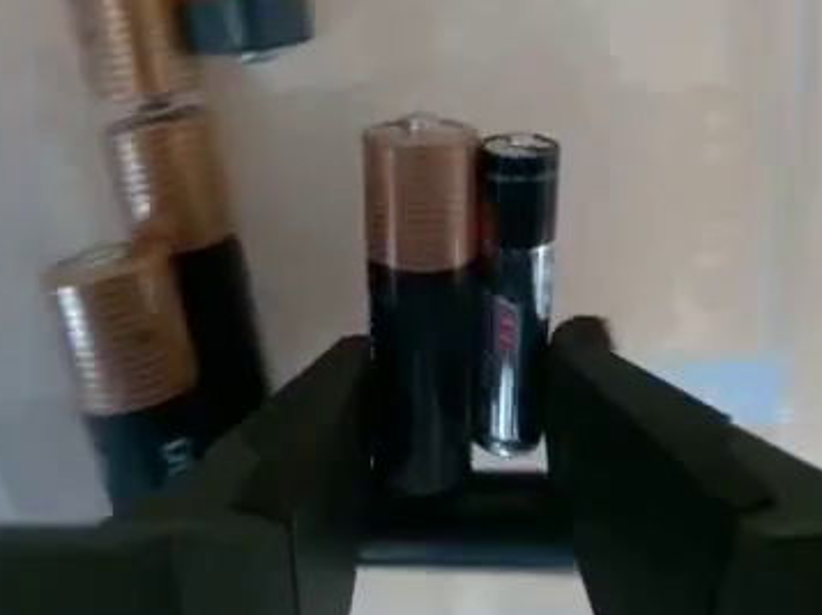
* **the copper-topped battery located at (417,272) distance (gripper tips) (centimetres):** 3
